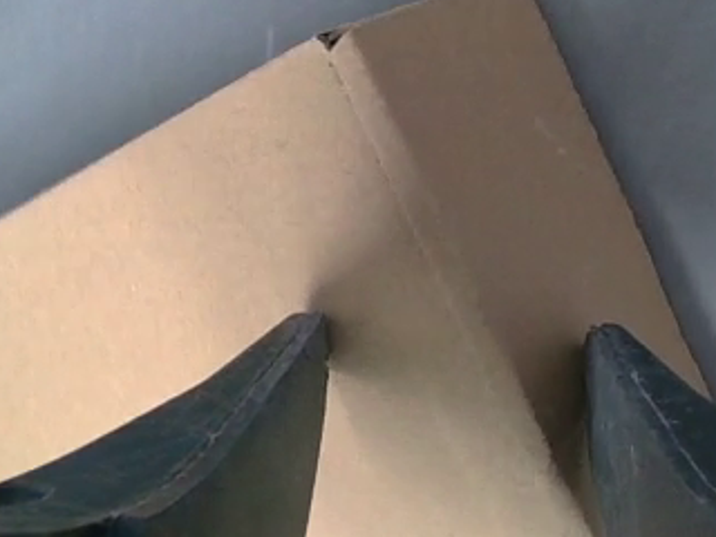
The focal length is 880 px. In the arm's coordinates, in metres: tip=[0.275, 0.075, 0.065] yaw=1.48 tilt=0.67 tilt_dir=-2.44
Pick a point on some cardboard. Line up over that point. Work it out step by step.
Cardboard: at (406, 180)
Spot straight below the gripper: (450, 342)
Error right in the picture ~ -0.002 m
Error up in the picture ~ 0.032 m
Picture right, in the arm's axes = (cos(yaw), sin(yaw)) = (cos(1.48), sin(1.48)) = (0.091, 0.996)
Picture up, in the arm's axes = (-sin(yaw), cos(yaw)) = (-0.996, 0.091)
Move = error right * picture right + error up * picture up = -0.002 * (0.091, 0.996) + 0.032 * (-0.996, 0.091) = (-0.032, 0.001) m
Target = tip + move = (0.275, 0.075) + (-0.032, 0.001) = (0.243, 0.076) m
Distance to move = sqrt((-0.032)**2 + 0.001**2) = 0.032 m
Lined up before moving (within 0.02 m)? 0.032 >= 0.02, so no
